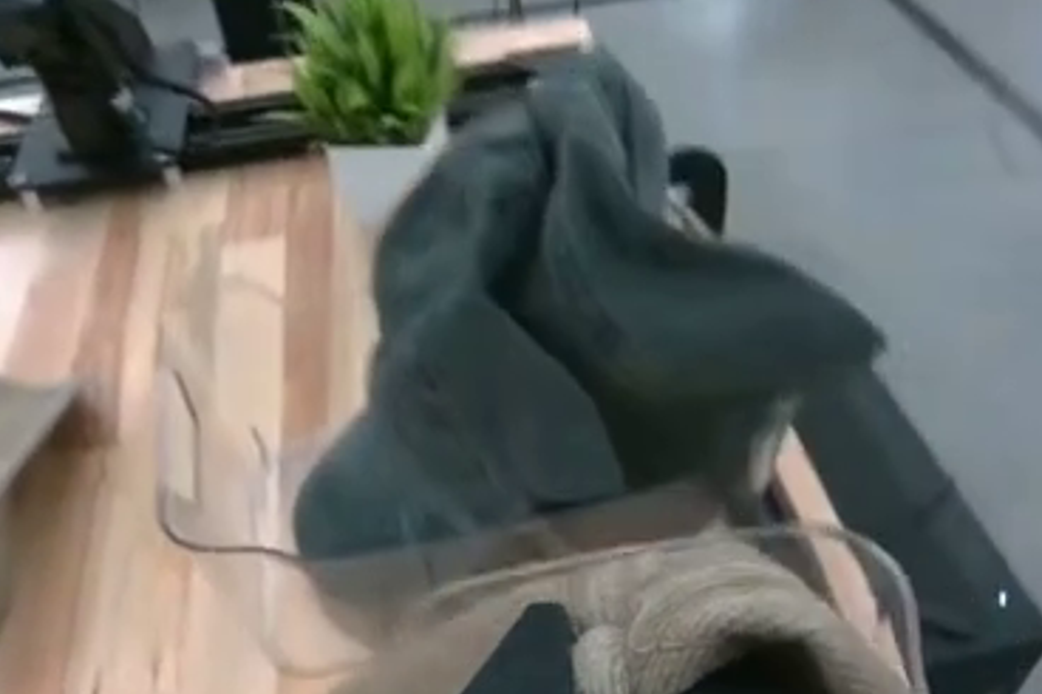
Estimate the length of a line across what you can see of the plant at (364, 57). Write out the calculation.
Actual size ~ 9.5 cm
Edge pixels: (295, 67), (449, 46)
Apparent size = sqrt((449 - 295)**2 + (67 - 46)**2) = 155 px
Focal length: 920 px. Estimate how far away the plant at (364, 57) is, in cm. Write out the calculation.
Distance = focal length * actual size / apparent size = 920 * 9.5 / 155 = 56.4 cm
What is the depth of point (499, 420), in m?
0.31
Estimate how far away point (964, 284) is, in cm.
185.1
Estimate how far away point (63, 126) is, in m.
0.68
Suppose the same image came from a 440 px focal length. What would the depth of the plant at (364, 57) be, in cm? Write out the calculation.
Distance = focal length * actual size / apparent size = 440 * 9.5 / 155 = 27.0 cm
